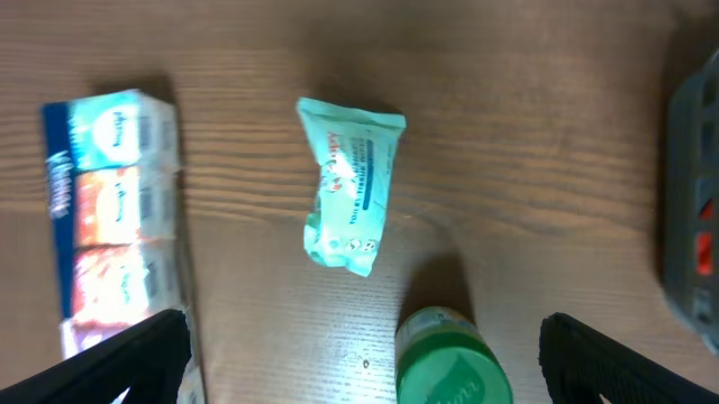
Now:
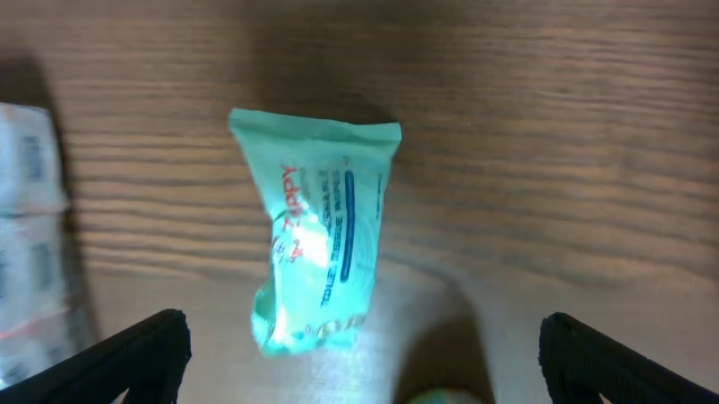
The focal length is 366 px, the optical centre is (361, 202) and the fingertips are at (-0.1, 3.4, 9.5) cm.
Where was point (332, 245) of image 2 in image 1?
[358, 184]
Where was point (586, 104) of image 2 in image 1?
[533, 104]
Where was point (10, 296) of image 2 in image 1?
[152, 217]
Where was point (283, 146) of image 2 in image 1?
[330, 122]
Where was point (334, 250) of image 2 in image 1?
[359, 188]
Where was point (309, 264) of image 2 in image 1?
[343, 194]
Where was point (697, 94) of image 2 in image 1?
[611, 98]
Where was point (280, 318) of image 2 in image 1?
[323, 229]
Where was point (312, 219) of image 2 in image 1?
[346, 165]
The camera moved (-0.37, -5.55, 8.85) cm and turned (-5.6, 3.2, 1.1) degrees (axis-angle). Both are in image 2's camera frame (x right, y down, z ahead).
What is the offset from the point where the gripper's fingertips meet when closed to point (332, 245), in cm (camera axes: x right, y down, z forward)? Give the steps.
Same point in image 1: (358, 184)
Lens distortion: small
Corrected for the turn = (358, 184) rotated by (5.6, -3.2, -1.1) degrees = (337, 148)
Parallax in y = 148 - 245 = -97 px
Pixels from centre = 148 - 202 = -54 px
Depth = (focal length * move down - pixels from centre * move ahead) / parallax = (366 * (-5.55) - (-54) * 8.85) / (-97) = (-2031.3 - (-477.9)) / (-97) = -1553.4 / (-97) = 16.0 cm
Right of the camera = (x - centre x) * depth / focal length = (332 - 361) * 16.0 / 366 = -1.3 cm
Down from the camera = (y - centre y) * depth / focal length = (245 - 202) * 16.0 / 366 = 1.9 cm
From the fingertips = (right, down, depth) - fingertips = (-1.3, 1.9, 16.0) - (-0.1, 3.4, 9.5) = (-1.2, -1.5, 6.5) cm
Between the fingers? no
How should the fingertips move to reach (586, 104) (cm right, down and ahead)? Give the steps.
Same point in image 1: (533, 104)
Lens distortion: small
Corrected for the turn = (533, 104) rotated by (5.6, -3.2, -1.1) degrees = (511, 64)
Parallax in x = 511 - 586 = -75 px
Pixels from centre = 511 - 361 = 150 px
Depth = (focal length * move right - pixels from centre * move ahead) / parallax = (366 * (-0.37) - 150 * 8.85) / (-75) = (-135.42 - 1327.5) / (-75) = -1462.92 / (-75) = 19.5 cm
Right of the camera ≈ 12.2 cm
Down from the camera ≈ -5.3 cm
From the fingertips = (right, down, depth) - fingertips = (12.2, -5.3, 19.5) - (-0.1, 3.4, 9.5) = (12.3, -8.7, 10.0) cm
Between the fingers? no
